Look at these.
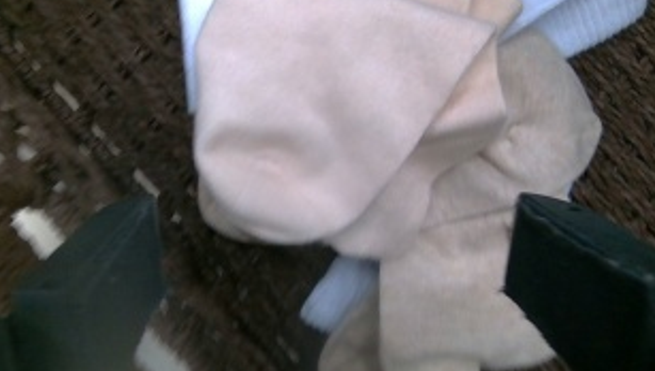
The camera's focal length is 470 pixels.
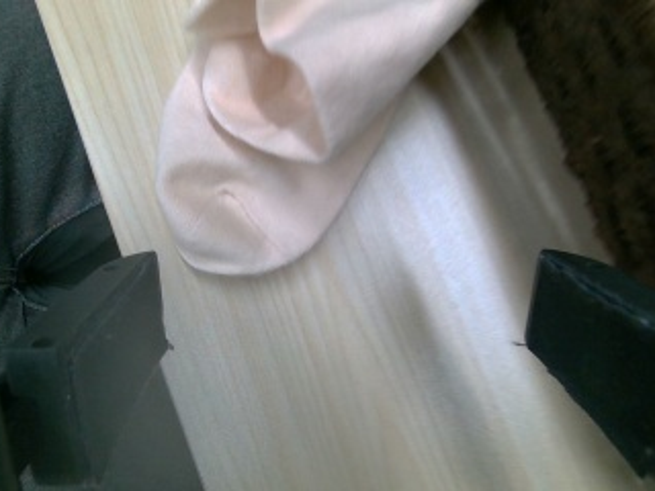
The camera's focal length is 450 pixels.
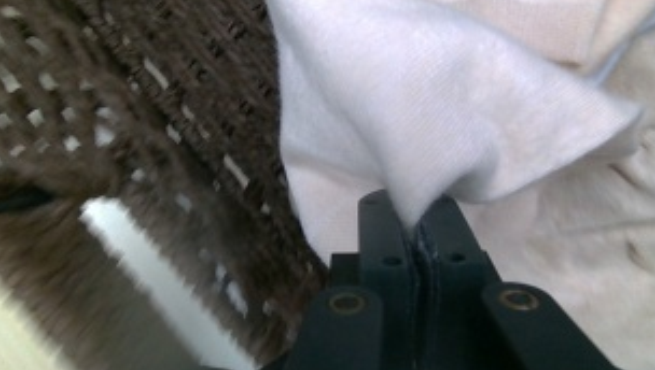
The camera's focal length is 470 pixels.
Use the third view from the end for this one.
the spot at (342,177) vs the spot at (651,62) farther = spot at (651,62)
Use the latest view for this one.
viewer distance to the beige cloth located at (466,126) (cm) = 9.4
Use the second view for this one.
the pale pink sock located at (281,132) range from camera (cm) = 14.5
